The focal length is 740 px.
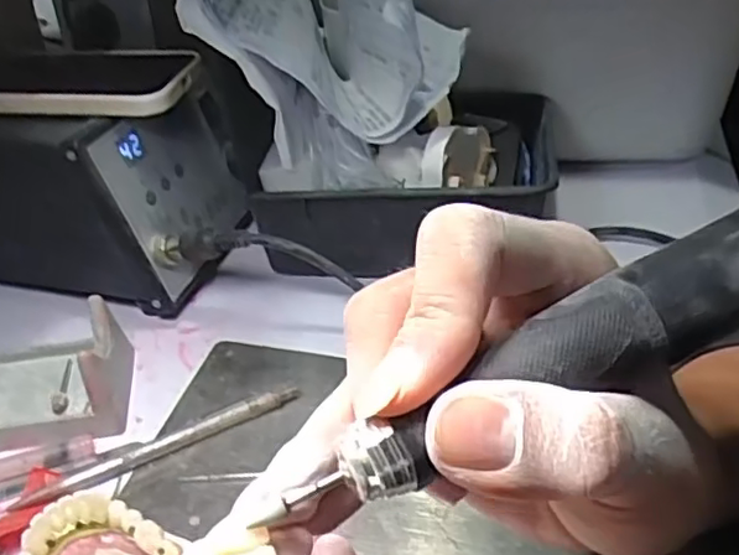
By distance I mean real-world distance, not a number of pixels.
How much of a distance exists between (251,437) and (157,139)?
0.18m

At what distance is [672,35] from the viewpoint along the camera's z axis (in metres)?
0.50

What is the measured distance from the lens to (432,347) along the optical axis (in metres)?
0.15

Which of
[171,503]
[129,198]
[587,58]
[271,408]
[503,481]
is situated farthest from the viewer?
[587,58]

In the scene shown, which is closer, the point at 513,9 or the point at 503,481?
the point at 503,481

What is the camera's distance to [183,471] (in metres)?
0.33

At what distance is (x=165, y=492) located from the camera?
321 mm

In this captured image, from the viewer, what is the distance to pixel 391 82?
429 mm

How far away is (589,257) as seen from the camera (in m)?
0.18

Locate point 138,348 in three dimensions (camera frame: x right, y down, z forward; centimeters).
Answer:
(-12.9, 4.0, 40.3)

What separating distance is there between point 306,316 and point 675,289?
10.86 inches

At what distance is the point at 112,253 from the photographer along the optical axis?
1.311ft

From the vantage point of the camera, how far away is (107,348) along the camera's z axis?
14.17 inches

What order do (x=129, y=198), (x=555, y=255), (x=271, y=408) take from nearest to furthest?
(x=555, y=255) < (x=271, y=408) < (x=129, y=198)

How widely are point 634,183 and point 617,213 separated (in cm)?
2.4

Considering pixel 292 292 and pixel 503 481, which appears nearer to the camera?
pixel 503 481

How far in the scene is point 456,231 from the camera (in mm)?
161

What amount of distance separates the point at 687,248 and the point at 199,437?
23.9 centimetres

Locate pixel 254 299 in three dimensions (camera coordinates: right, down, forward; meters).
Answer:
(-0.069, 0.013, 0.437)

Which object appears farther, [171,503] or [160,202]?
[160,202]

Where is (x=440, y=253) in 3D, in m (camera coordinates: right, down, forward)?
(0.015, -0.005, 0.163)

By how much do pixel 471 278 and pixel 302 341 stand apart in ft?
0.84
